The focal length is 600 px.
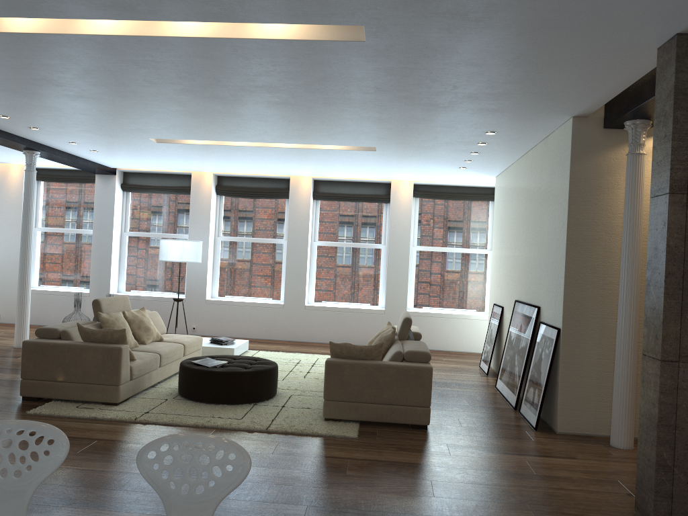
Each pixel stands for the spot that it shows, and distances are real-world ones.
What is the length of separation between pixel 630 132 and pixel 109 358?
525 cm

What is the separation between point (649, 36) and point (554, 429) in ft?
11.9

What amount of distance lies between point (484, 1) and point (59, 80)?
3881mm

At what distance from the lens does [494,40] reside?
3856mm

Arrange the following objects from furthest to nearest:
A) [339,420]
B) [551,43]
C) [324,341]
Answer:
1. [324,341]
2. [339,420]
3. [551,43]

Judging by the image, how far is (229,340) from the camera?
29.0 ft

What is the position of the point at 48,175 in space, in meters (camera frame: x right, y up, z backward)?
(-5.68, 1.58, -11.46)

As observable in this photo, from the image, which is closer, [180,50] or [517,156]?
[180,50]

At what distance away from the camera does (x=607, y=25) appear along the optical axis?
3.53 m

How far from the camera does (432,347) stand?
10.7m

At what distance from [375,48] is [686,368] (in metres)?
2.84

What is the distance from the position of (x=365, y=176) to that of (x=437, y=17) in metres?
6.76

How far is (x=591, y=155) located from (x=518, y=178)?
229 centimetres

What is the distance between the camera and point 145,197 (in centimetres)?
1145

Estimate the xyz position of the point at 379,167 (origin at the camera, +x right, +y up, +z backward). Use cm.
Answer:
(55, 141, -927)

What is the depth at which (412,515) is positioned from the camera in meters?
3.62

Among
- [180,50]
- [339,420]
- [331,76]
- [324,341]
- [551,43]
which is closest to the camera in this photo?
[551,43]

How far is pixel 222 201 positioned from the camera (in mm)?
11326

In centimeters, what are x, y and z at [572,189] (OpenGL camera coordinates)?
(216, 64, -562)

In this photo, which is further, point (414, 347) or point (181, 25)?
point (414, 347)

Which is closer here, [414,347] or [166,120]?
[414,347]

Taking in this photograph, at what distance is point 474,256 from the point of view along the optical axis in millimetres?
10951

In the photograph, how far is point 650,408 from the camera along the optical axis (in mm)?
3680
